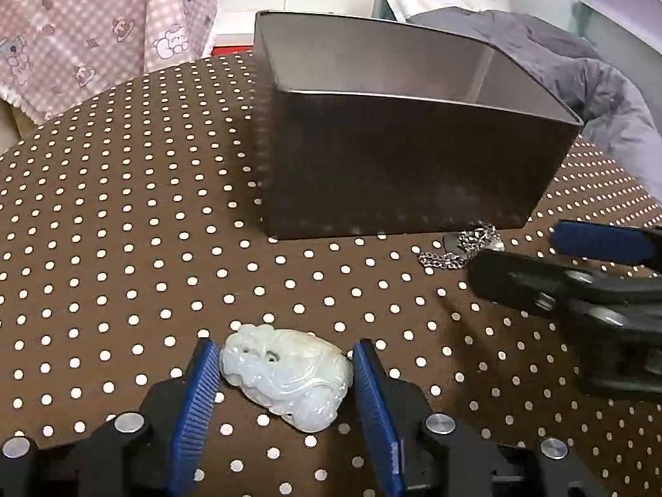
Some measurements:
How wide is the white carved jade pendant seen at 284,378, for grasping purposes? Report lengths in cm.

Around 2.8 centimetres.

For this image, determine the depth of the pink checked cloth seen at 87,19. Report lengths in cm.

Around 64.9 centimetres.

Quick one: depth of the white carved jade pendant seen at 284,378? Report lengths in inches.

Around 4.6 inches.

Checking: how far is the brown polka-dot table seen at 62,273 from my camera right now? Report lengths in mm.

Around 142 millimetres.

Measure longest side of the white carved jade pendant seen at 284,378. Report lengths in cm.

Around 4.2 centimetres.

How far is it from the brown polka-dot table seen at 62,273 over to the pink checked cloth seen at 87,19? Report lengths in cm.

Around 78.6 centimetres.

